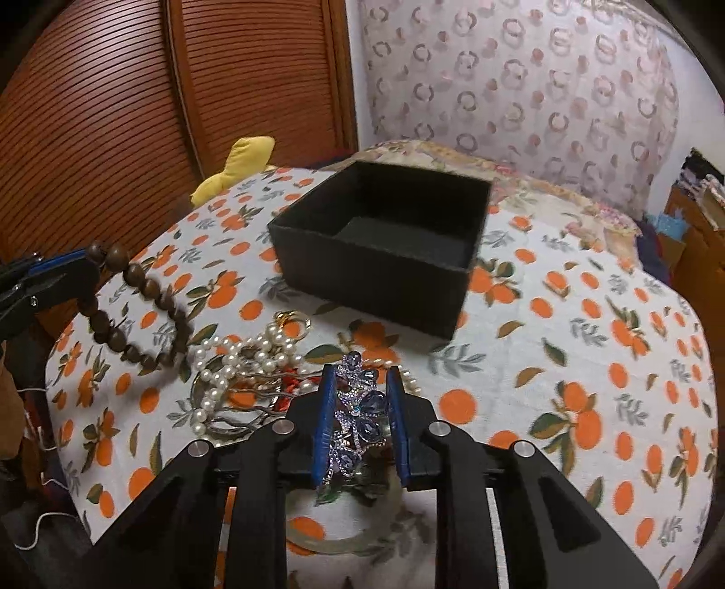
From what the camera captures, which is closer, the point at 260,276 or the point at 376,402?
the point at 376,402

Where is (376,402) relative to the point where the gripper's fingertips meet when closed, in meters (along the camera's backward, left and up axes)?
(0.014, -0.006, -0.005)

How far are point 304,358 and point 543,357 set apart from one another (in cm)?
15.3

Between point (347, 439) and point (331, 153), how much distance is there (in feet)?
4.304

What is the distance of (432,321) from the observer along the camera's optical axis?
0.524 feet

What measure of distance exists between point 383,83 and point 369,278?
222.0 centimetres

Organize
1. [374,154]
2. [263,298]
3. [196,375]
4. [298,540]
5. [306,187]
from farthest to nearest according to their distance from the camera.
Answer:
[374,154], [306,187], [263,298], [196,375], [298,540]

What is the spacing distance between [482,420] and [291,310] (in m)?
0.144

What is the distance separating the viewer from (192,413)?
0.470 ft

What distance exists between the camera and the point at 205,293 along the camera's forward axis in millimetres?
217

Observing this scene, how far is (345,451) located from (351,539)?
0.164 ft

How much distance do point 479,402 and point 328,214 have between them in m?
0.181

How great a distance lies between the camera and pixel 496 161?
1620mm

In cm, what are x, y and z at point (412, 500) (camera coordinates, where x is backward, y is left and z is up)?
(-10.7, -2.4, -9.2)

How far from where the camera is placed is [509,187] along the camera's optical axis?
0.945 metres

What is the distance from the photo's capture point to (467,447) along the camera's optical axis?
0.067 meters

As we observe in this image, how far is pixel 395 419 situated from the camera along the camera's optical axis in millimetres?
85

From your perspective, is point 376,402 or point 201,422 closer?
point 376,402

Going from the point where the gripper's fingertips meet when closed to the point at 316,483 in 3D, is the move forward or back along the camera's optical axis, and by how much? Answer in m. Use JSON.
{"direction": "back", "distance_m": 0.065}

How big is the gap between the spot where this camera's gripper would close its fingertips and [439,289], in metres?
0.060

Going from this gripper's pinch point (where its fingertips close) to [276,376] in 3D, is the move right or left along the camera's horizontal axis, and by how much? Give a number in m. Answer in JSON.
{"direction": "left", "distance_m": 0.049}

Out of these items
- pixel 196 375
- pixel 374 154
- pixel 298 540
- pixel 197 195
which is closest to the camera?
pixel 298 540

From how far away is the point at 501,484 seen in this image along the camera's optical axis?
0.061 meters

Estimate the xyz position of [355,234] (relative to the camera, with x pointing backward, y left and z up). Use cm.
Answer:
(-24.7, 0.5, 6.5)

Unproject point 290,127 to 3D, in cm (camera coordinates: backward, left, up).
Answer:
(-90.3, 27.5, 69.3)

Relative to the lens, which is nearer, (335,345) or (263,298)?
(335,345)

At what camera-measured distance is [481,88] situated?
51.34 inches
